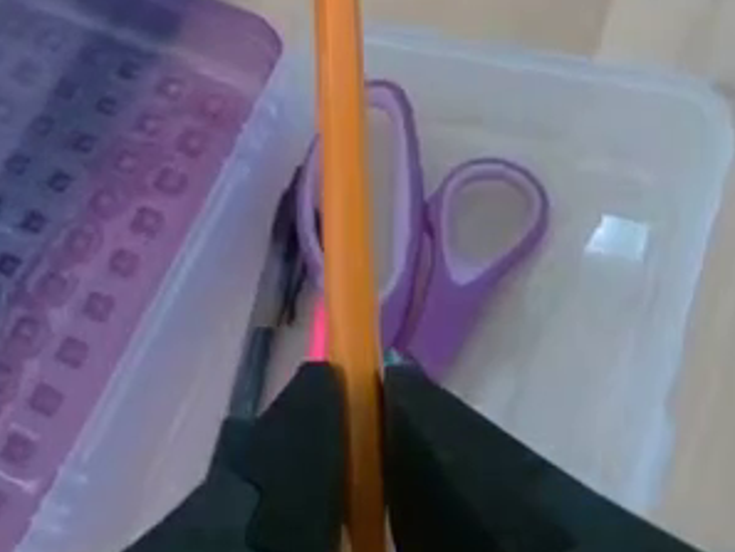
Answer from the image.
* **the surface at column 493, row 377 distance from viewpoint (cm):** 22.8
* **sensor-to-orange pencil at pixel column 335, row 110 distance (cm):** 12.1
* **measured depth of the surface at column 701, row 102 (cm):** 22.1
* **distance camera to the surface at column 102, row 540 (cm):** 21.0
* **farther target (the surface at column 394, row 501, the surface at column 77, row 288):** surface at column 77, row 288
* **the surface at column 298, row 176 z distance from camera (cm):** 26.1
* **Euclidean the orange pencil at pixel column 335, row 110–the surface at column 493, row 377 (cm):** 12.6
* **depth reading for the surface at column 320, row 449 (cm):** 7.9
